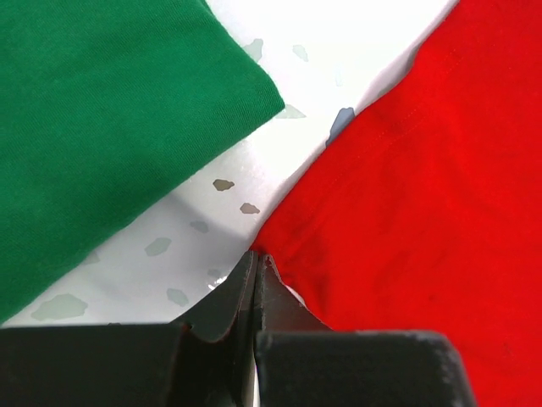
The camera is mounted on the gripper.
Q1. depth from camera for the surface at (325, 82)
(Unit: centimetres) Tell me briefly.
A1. Somewhere near 14.5 centimetres.

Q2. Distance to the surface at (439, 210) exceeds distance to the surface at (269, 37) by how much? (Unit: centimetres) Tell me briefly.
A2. About 4.2 centimetres further away.

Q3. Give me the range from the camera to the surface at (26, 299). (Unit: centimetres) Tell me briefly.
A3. Estimated at 10.9 centimetres.

